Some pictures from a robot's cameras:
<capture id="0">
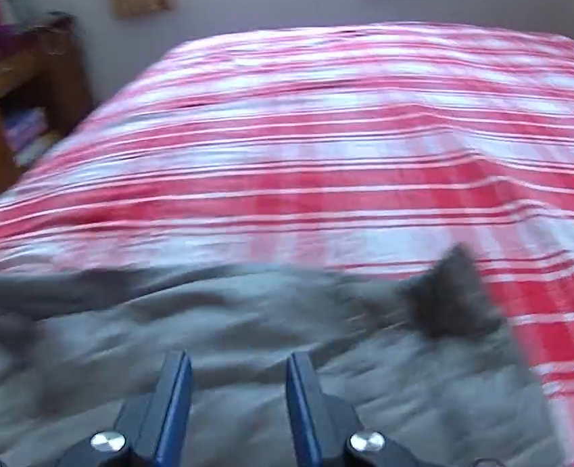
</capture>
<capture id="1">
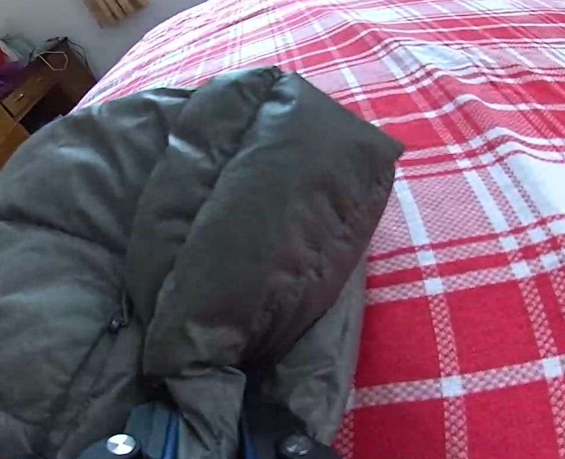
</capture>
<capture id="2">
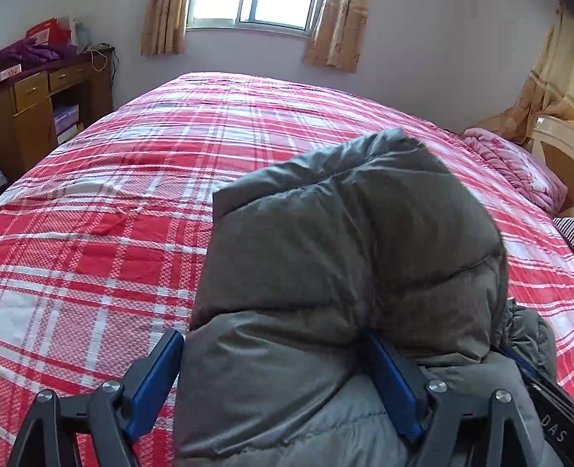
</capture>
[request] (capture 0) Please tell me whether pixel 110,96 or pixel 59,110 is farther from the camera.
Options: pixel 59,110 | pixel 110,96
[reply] pixel 110,96
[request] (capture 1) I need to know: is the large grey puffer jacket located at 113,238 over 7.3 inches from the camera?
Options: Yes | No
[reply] No
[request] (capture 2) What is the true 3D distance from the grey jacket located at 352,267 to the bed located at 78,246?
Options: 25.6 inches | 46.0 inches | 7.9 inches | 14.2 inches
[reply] 7.9 inches
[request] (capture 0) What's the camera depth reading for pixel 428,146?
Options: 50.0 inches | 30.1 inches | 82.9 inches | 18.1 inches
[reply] 18.1 inches
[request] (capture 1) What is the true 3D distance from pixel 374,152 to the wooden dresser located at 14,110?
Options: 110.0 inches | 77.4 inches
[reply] 77.4 inches
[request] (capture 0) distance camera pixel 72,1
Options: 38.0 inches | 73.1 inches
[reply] 73.1 inches
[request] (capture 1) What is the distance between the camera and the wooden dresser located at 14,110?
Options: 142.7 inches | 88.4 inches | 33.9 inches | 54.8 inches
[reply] 54.8 inches
